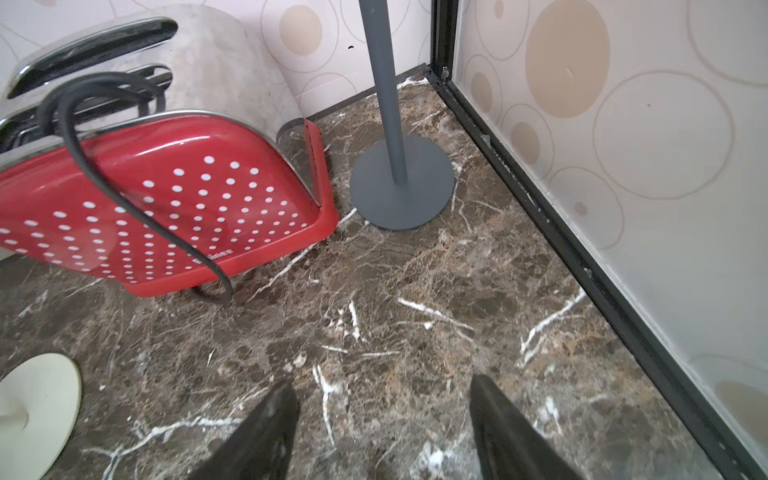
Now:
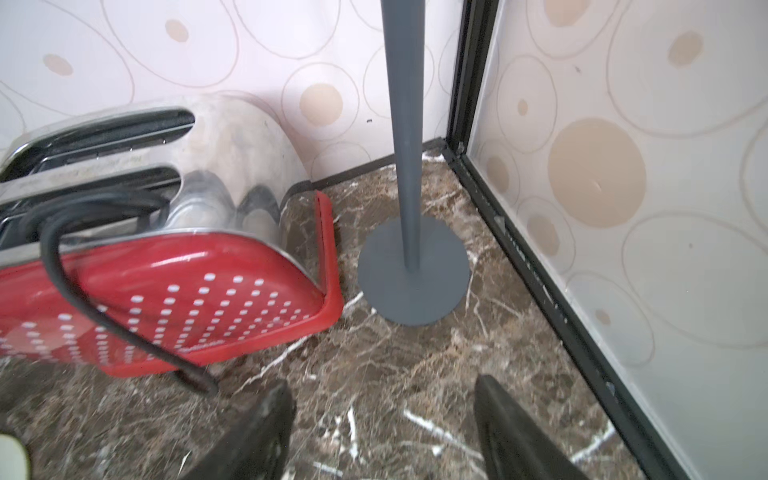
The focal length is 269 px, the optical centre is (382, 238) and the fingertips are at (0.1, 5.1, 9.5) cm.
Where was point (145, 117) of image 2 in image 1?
[131, 33]
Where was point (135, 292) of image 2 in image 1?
[146, 176]
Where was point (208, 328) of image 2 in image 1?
[215, 230]
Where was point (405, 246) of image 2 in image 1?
[391, 156]
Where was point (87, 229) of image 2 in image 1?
[95, 117]
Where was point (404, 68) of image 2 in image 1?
out of view
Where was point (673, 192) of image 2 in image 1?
[632, 54]
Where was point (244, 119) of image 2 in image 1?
[225, 26]
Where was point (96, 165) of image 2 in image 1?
[93, 69]
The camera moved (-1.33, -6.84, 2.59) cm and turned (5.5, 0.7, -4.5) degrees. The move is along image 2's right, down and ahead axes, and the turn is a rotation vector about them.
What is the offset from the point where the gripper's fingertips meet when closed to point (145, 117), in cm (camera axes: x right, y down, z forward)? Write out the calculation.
In image 1: (131, 33)
Lens distortion: small
Without the rotation = (131, 33) rotated by (-5.5, -0.7, 4.5) degrees = (157, 52)
Shift in y = 52 - 117 = -65 px
Pixels from centre = 52 - 238 = -186 px
Depth = (focal length * move down - pixels from centre * move ahead) / shift = (269 * (-6.84) - (-186) * 2.59) / (-65) = (-1839.96 - (-481.74)) / (-65) = -1358.22 / (-65) = 20.9 cm
Right of the camera ≈ -18.5 cm
Down from the camera ≈ -8.8 cm
Offset = (right, down, depth) - fingertips = (-18.5, -8.8, 20.9) - (0.1, 5.1, 9.5) = (-18.6, -13.9, 11.4) cm
Between the fingers? no
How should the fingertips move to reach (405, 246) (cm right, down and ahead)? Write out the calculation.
In image 1: (391, 156)
Lens distortion: small, but non-square pixels can throw off triangulation
Depth by eye ≈ 28.6 cm
Right of the camera = (x - centre x) * depth / focal length = (405 - 382) * 28.6 / 269 = 2.4 cm
Down from the camera = (y - centre y) * depth / focal length = (246 - 238) * 28.6 / 269 = 0.9 cm
Offset = (right, down, depth) - fingertips = (2.4, 0.9, 28.6) - (0.1, 5.1, 9.5) = (2.3, -4.2, 19.1) cm
Between the fingers? no
